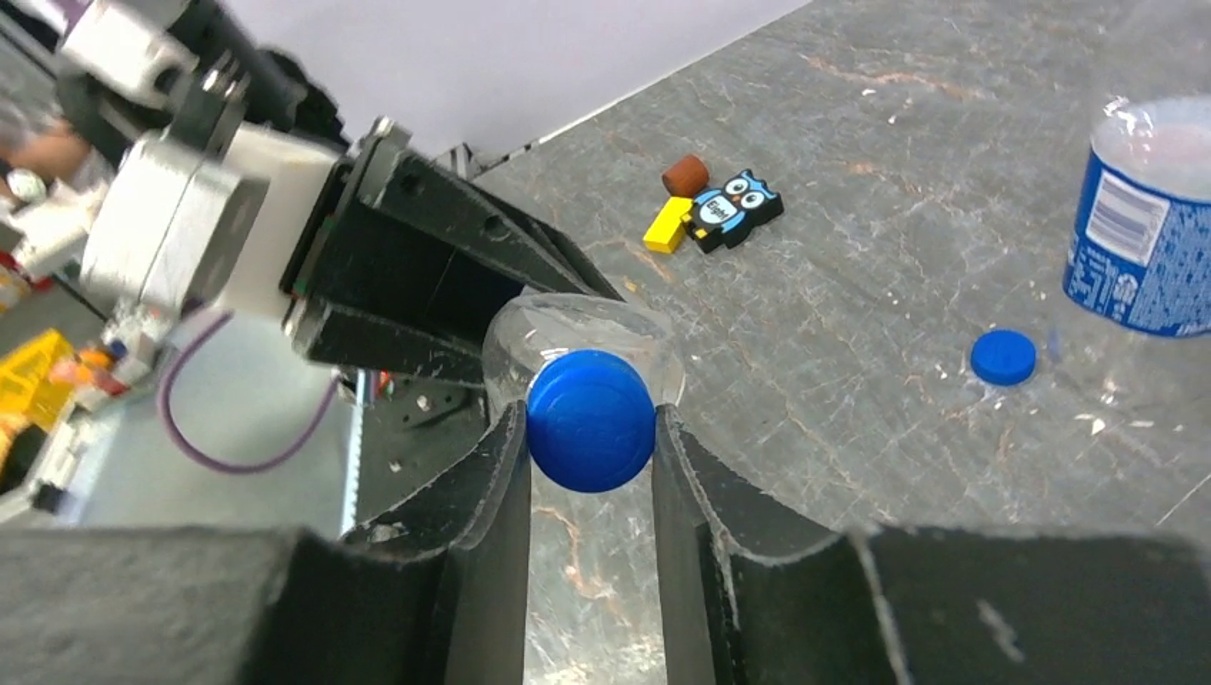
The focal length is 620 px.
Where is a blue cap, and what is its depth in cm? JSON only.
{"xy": [590, 410], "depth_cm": 13.2}
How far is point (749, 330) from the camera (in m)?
0.42
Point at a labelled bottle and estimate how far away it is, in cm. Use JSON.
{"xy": [581, 360], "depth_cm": 13.8}
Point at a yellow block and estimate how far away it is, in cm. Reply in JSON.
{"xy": [661, 239], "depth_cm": 49.4}
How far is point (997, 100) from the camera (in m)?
0.45
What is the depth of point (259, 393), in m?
0.62
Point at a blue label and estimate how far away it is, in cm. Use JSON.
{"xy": [1137, 274], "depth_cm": 23.7}
